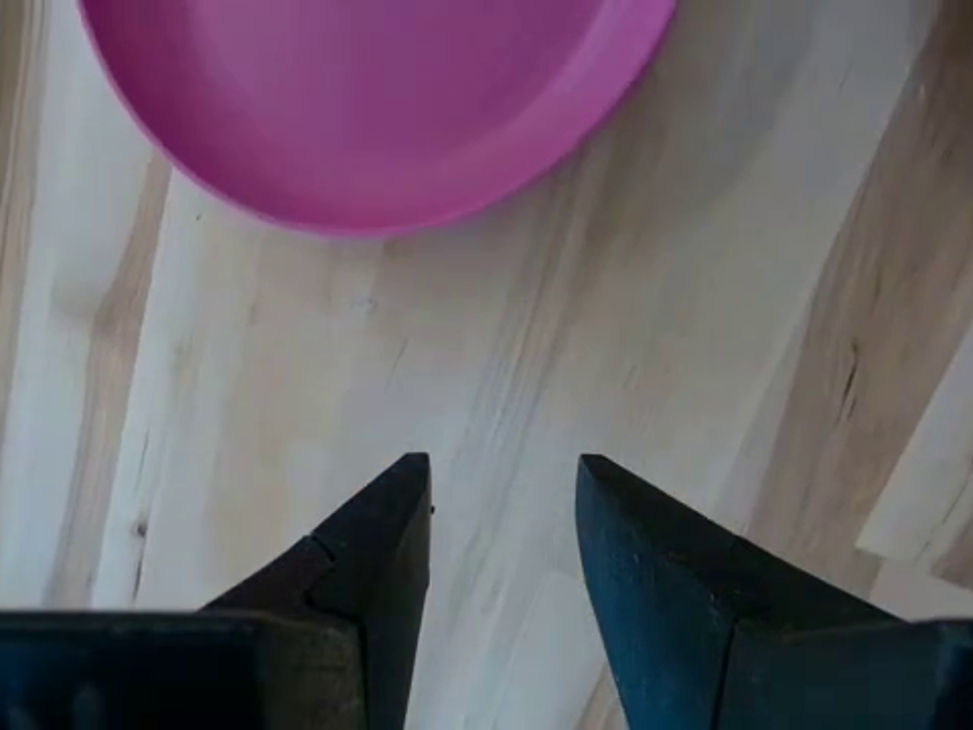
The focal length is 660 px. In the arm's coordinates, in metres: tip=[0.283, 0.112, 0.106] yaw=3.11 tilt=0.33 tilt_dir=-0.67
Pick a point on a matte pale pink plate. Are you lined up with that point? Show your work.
Matte pale pink plate: at (359, 114)
Where the gripper would land: (578, 376)
Error right in the picture: about -0.073 m
Error up in the picture: about 0.088 m
Picture right, in the arm's axes = (cos(yaw), sin(yaw)) = (cos(3.11), sin(3.11)) = (-1.000, 0.032)
Picture up, in the arm's axes = (-sin(yaw), cos(yaw)) = (-0.032, -1.000)
Move = error right * picture right + error up * picture up = -0.073 * (-1.000, 0.032) + 0.088 * (-0.032, -1.000) = (0.070, -0.090) m
New position = tip + move = (0.283, 0.112) + (0.070, -0.090) = (0.353, 0.022) m
Length of the move = sqrt(0.070^2 + (-0.090)^2) = 0.114 m
Lined up (within 0.02 m)? 0.114 >= 0.02, so no
